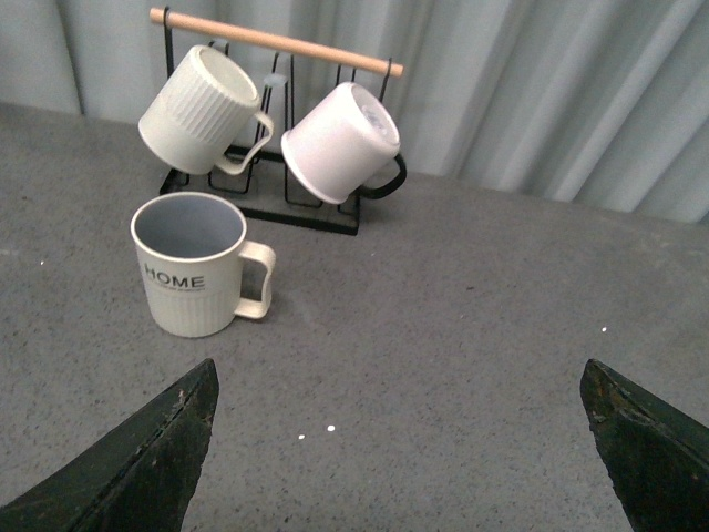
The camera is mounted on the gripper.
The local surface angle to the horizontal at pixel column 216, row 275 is 87°.
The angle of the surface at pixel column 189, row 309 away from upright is 4°.
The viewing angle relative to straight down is 49°.
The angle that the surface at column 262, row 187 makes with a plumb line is 89°.
